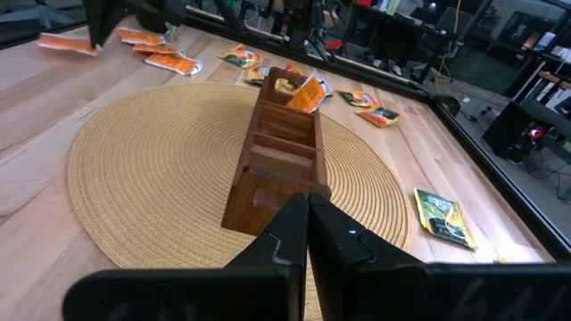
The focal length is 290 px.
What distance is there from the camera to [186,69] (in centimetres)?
46.4

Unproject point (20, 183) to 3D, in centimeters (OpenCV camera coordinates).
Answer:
(-20.3, 1.9, 22.0)

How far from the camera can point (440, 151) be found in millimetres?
513

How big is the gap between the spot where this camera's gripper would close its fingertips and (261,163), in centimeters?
17.1

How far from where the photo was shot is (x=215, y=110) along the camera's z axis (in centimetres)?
39.4

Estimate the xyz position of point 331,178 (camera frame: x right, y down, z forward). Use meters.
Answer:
(0.055, 0.023, 0.340)

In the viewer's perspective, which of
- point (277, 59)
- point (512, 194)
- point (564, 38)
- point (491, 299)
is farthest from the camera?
point (564, 38)

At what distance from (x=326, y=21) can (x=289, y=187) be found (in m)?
0.593

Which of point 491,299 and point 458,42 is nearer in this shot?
point 491,299

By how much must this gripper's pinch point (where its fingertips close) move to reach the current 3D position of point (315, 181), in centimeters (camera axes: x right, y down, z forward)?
(1.6, 0.1, 14.3)

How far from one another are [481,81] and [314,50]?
487.7 cm

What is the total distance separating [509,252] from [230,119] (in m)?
0.375

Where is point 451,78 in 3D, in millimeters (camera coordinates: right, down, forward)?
(2749, -1337, 4733)

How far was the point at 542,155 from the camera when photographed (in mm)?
3101

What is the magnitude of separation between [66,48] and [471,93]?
5.232 m

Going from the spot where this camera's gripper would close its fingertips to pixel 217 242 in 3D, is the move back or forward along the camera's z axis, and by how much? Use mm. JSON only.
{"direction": "forward", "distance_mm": 120}

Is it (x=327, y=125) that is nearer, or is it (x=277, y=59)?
(x=327, y=125)

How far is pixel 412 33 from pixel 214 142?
436.9 cm

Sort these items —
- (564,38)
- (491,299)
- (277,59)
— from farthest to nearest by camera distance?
(564,38), (277,59), (491,299)

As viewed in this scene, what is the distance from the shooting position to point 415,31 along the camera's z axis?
3.896 m

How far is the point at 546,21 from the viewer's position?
3750 mm

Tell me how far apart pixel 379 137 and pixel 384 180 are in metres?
0.126

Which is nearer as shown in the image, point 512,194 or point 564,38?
point 512,194

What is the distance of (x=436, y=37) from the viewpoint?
3956 mm

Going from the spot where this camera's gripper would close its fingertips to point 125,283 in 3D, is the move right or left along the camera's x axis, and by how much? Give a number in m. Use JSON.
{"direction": "left", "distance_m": 0.030}

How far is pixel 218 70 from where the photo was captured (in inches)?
19.98

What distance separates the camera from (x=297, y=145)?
289 millimetres
